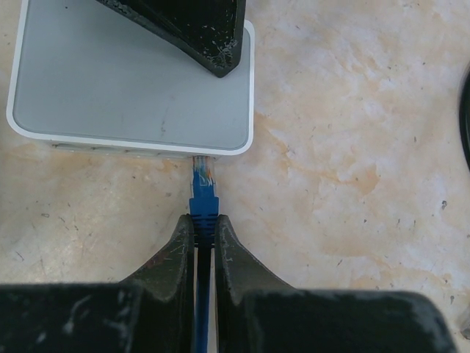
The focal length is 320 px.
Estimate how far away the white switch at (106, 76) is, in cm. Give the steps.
Real size ≈ 10.3 cm
Endpoints: (12, 68), (253, 89)
Size in pixels = √((253 − 12)² + (89 − 68)²) = 242 px
Depth = focal length × real size / size in pixels = 320 × 10.3 / 242 = 13.6 cm
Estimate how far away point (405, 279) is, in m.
0.18
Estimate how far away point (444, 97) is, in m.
0.21
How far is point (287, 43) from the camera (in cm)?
18.5
